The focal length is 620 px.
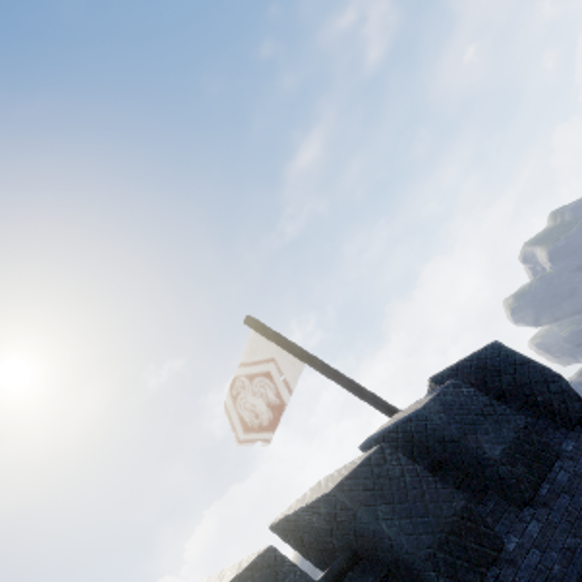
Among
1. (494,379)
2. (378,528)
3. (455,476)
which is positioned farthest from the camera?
(494,379)

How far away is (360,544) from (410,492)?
0.91 meters

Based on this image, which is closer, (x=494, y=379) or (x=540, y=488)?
(x=540, y=488)

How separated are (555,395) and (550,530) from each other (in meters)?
3.15

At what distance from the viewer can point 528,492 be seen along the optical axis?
8561mm

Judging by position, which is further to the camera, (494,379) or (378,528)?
(494,379)

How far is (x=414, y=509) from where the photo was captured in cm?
721

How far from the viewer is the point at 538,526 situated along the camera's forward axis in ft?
27.8

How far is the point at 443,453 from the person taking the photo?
9046 millimetres

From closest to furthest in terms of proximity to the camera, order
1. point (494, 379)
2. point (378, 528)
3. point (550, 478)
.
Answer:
point (378, 528) < point (550, 478) < point (494, 379)

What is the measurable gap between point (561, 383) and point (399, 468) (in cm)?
468

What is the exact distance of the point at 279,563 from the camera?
19.3 ft

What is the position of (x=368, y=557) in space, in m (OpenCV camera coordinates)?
(0.87, 3.12, 6.99)

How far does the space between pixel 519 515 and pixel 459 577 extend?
2.16m

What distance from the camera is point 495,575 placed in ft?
24.4

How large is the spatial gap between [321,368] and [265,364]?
1385 mm

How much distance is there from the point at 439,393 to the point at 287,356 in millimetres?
3998

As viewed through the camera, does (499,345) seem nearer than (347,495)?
No

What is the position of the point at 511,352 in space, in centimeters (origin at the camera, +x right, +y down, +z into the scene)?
(372, 123, 1160)

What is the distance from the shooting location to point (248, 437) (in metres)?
13.9

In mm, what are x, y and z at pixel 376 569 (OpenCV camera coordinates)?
(939, 3169, 6811)

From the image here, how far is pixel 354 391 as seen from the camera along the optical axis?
12157mm

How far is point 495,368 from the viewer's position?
1151 centimetres
